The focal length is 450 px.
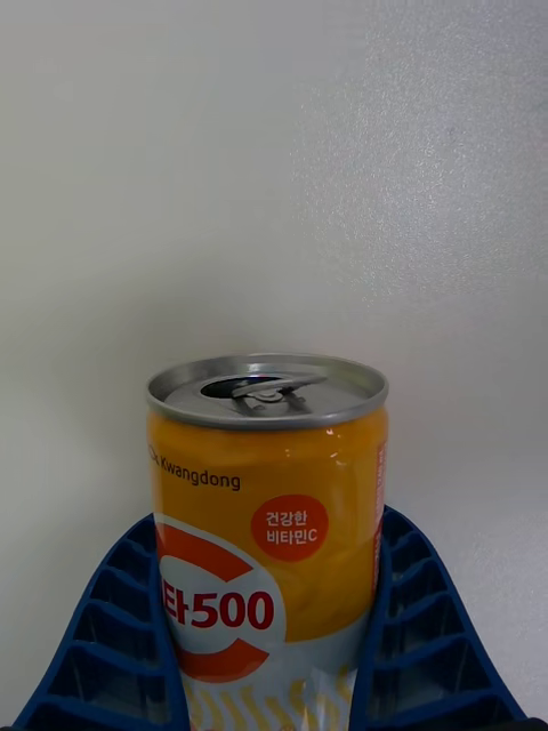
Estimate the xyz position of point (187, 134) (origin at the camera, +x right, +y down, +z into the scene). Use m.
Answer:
(-0.024, -0.067, 0.127)

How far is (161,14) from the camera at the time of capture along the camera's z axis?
120 mm

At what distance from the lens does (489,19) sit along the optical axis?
0.105 m

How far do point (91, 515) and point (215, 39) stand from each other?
151 mm

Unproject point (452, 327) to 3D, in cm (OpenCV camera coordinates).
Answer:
(4.9, -1.1, 12.3)

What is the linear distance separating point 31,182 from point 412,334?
122 mm

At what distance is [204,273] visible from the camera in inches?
5.20

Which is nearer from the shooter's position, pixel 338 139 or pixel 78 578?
pixel 338 139

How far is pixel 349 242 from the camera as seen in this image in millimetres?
124

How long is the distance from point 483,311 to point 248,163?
7.6 cm

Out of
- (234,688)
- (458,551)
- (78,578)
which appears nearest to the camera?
(234,688)

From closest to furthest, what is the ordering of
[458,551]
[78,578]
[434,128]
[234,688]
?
[234,688] < [434,128] < [458,551] < [78,578]

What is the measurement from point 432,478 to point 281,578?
66 mm

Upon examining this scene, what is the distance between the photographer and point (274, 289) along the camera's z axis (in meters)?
0.131

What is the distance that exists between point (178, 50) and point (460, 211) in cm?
8.8

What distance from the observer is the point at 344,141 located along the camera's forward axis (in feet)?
0.390

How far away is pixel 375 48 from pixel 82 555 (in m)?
0.180

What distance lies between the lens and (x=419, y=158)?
0.116 m

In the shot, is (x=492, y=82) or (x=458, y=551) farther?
(x=458, y=551)

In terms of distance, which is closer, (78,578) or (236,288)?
(236,288)

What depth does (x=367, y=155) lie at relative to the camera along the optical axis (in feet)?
0.389

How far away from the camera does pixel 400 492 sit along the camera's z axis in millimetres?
135

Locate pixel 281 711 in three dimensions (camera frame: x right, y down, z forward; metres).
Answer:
(0.002, 0.070, 0.091)
